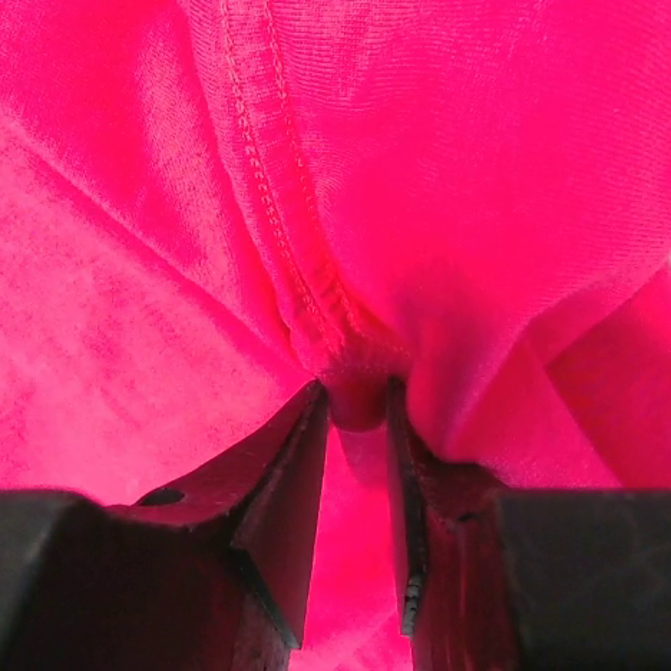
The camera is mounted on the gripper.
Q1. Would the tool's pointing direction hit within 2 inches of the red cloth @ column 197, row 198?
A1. no

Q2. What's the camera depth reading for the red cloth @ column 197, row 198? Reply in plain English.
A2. Maybe 4.7 inches.

